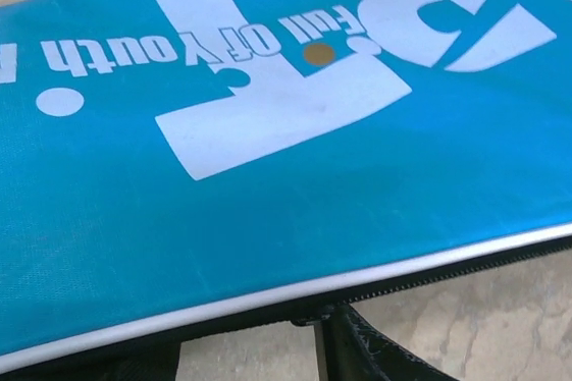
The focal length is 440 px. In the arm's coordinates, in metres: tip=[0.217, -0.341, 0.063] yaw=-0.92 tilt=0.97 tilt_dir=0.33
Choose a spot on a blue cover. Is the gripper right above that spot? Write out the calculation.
Blue cover: pixel (139, 152)
Spot straight below the gripper: (216, 294)
Offset right in the picture ≈ -0.041 m
Offset up in the picture ≈ 0.045 m
Picture right, in the arm's axes = (cos(yaw), sin(yaw)) = (cos(-0.92), sin(-0.92)) = (0.606, -0.796)
Picture up, in the arm's axes = (-sin(yaw), cos(yaw)) = (0.796, 0.606)
Move = offset right × picture right + offset up × picture up = -0.041 × (0.606, -0.796) + 0.045 × (0.796, 0.606) = (0.011, 0.060) m
Goal = tip + move = (0.217, -0.341) + (0.011, 0.060) = (0.228, -0.281) m
Distance to move = √(0.011² + 0.060²) = 0.061 m
Lined up (within 0.02 m)? 0.061 ≥ 0.02, so no
